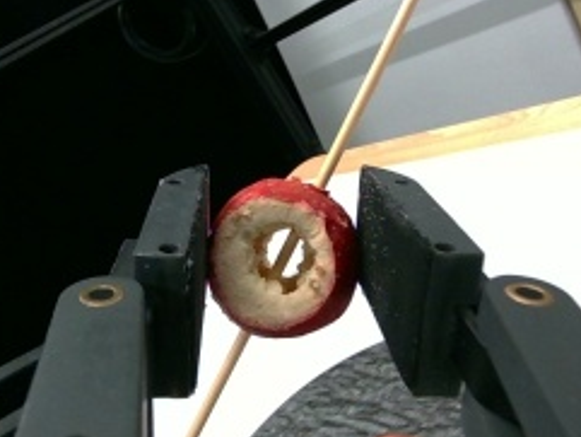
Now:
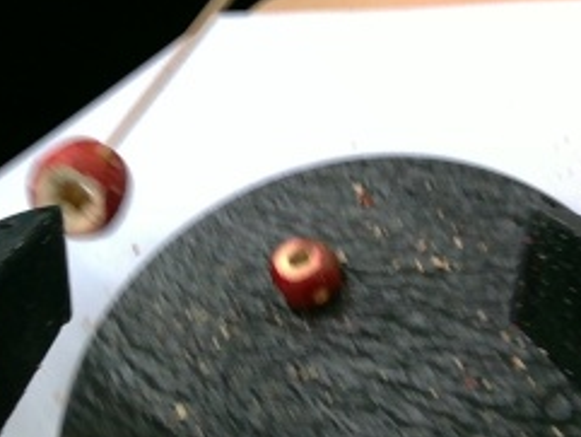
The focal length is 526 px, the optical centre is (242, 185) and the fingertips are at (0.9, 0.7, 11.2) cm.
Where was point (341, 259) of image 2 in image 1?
out of view
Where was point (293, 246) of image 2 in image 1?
out of view
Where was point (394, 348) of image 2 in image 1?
out of view
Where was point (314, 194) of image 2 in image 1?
[390, 373]
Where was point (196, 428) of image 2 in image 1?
out of view
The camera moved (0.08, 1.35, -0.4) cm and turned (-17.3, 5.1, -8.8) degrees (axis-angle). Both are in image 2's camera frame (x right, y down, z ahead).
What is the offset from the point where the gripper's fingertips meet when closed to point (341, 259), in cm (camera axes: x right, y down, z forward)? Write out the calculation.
Same point in image 1: out of view, so can't triangulate
Depth ≈ 23.2 cm
Right of the camera = (x - centre x) · depth / focal length = (341 - 242) · 23.2 / 526 = 4.4 cm
Down from the camera = (y - centre y) · depth / focal length = (259 - 185) · 23.2 / 526 = 3.3 cm
From the fingertips = (right, down, depth) - fingertips = (4.4, 3.3, 23.2) - (0.9, 0.7, 11.2) = (3.5, 2.6, 12.0) cm
Between the fingers? no
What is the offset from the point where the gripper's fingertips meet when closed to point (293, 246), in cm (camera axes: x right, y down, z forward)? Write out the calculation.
Same point in image 1: out of view, so can't triangulate
Depth ≈ 22.6 cm
Right of the camera = (x - centre x) · depth / focal length = (293 - 242) · 22.6 / 526 = 2.2 cm
Down from the camera = (y - centre y) · depth / focal length = (246 - 185) · 22.6 / 526 = 2.6 cm
From the fingertips = (right, down, depth) - fingertips = (2.2, 2.6, 22.6) - (0.9, 0.7, 11.2) = (1.3, 1.9, 11.4) cm
Between the fingers? no
